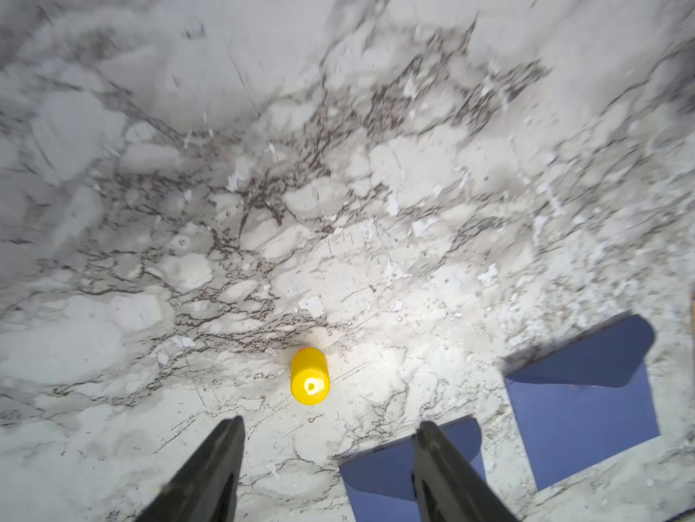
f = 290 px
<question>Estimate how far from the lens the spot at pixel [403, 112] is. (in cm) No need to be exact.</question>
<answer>~19 cm</answer>
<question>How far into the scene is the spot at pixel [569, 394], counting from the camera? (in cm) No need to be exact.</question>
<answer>~24 cm</answer>
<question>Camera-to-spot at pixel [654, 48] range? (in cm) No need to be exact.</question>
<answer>~20 cm</answer>
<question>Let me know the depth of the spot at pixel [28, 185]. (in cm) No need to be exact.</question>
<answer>~16 cm</answer>
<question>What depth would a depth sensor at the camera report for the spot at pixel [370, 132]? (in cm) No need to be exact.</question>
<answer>~18 cm</answer>
